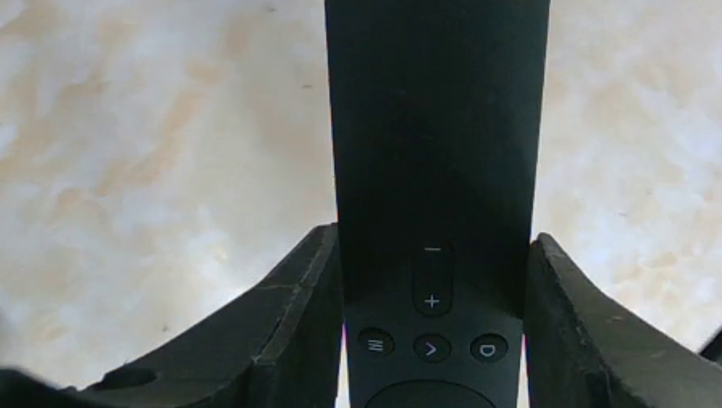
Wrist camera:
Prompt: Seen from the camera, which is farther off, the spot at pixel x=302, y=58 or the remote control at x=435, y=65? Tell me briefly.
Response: Probably the spot at pixel x=302, y=58.

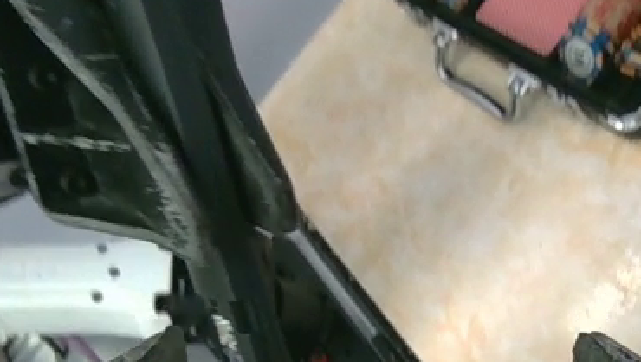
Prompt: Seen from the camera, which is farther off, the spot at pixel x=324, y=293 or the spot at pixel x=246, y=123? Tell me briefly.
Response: Probably the spot at pixel x=324, y=293.

